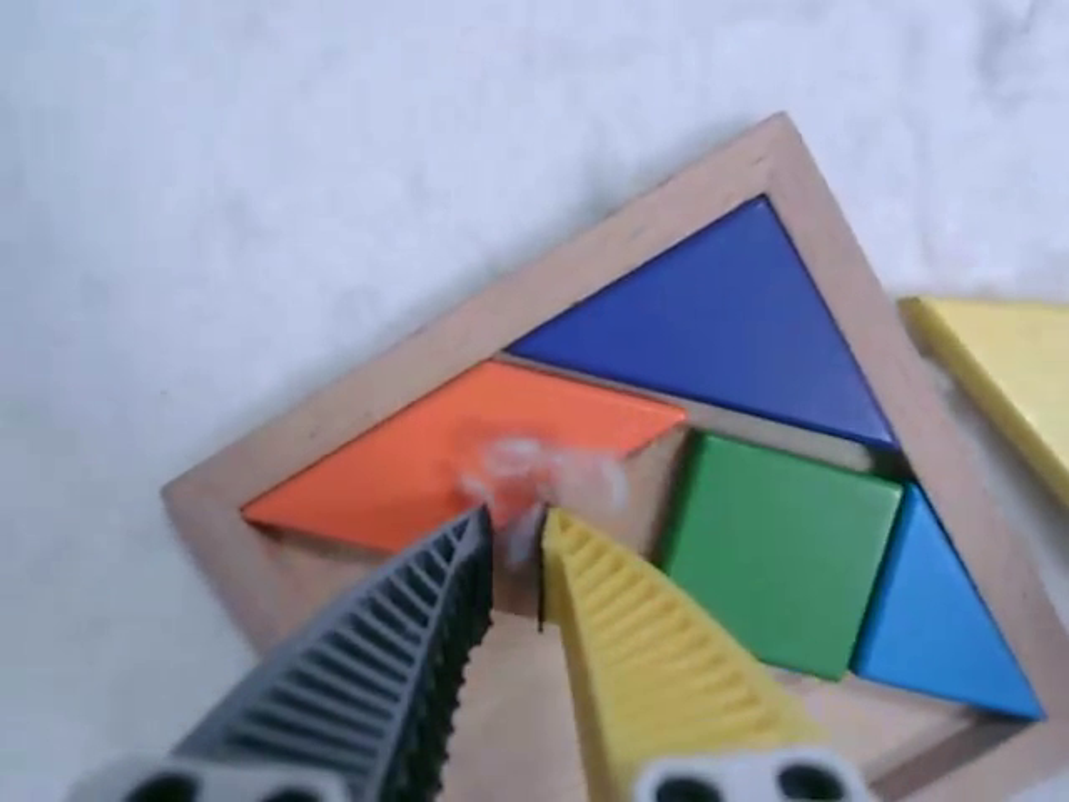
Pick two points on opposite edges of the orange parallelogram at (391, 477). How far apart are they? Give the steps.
Physical size ≈ 5.9 cm
Edges: (275, 527), (604, 387)
Size in the image = sqrt((604 - 275)^2 + (527 - 387)^2) = 358 px
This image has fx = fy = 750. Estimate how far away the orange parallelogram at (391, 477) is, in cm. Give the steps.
Distance from the camera = focal length * physical size / size in the image = 750 * 5.9 / 358 = 12.4 cm
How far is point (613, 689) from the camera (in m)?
0.09
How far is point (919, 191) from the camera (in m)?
0.13
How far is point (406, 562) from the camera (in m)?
0.11
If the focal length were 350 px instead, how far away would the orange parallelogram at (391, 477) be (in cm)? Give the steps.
Distance from the camera = focal length * physical size / size in the image = 350 * 5.9 / 358 = 5.8 cm
